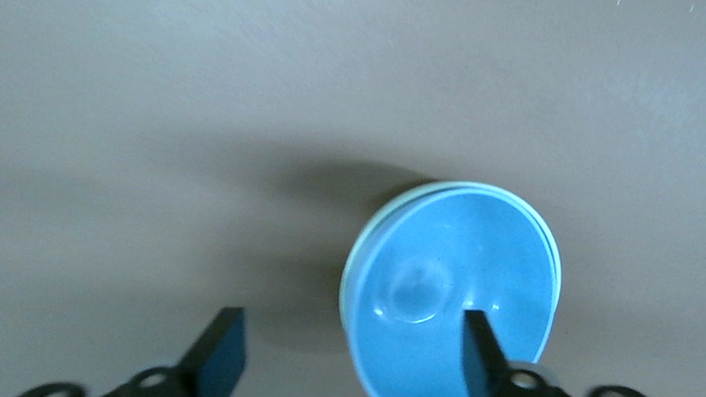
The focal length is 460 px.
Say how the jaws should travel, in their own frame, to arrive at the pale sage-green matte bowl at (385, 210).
right 1.2 centimetres / up 2.3 centimetres / forward 9.1 centimetres
